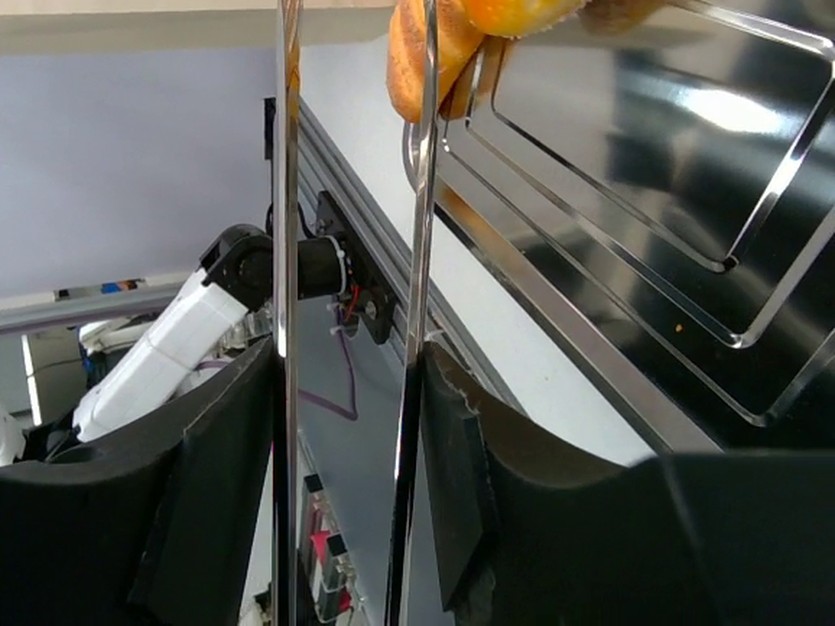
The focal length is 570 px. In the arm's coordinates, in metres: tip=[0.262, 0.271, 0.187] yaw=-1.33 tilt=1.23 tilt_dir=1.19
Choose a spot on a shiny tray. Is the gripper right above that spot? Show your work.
Shiny tray: pixel (637, 177)
Going straight down, the gripper lands at: (761, 281)
Gap right in the picture ~ -0.062 m
Gap up in the picture ~ 0.033 m
Picture right, in the arm's axes = (cos(yaw), sin(yaw)) = (cos(-1.33), sin(-1.33)) = (0.238, -0.971)
Picture up, in the arm's axes = (-sin(yaw), cos(yaw)) = (0.971, 0.238)
Move = gap right * picture right + gap up * picture up = -0.062 * (0.238, -0.971) + 0.033 * (0.971, 0.238) = (0.017, 0.068) m
Target = tip + move = (0.262, 0.271) + (0.017, 0.068) = (0.279, 0.339) m
Distance to move = sqrt(0.017**2 + 0.068**2) = 0.070 m
Lined up (within 0.02 m)? 0.070 >= 0.02, so no
